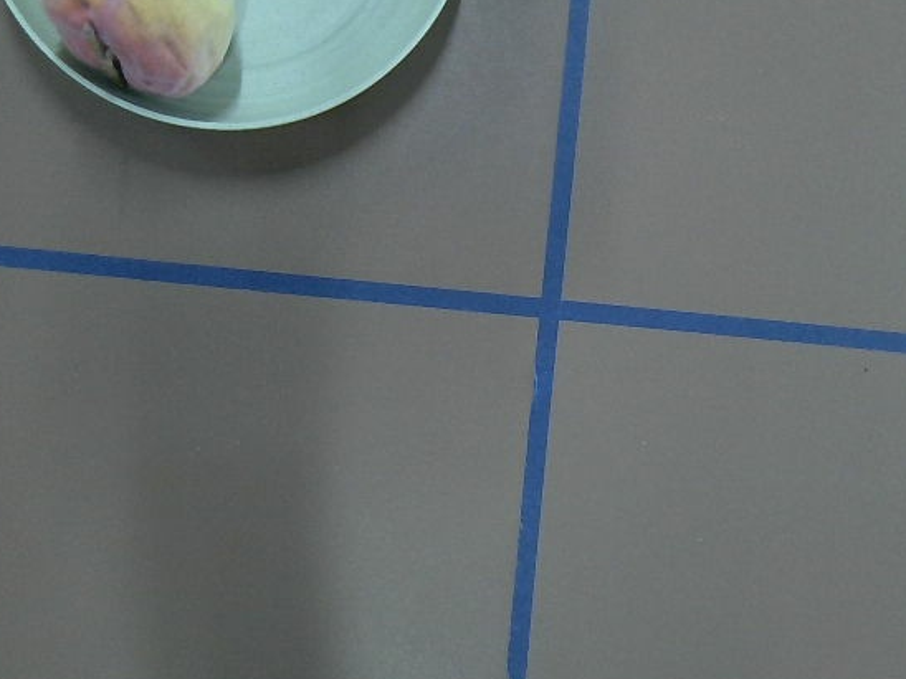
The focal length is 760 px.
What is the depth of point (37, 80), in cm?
37.1
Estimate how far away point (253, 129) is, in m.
0.378
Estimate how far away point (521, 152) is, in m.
0.384
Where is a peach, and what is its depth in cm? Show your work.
Location: (141, 22)
Edges: (58, 31), (233, 31)
Span in pixels = 233 - 58 = 175 px
Physical span ≈ 7.2 cm
Depth = focal length * physical span / span in pixels = 760 * 7.2 / 175 = 31.3 cm
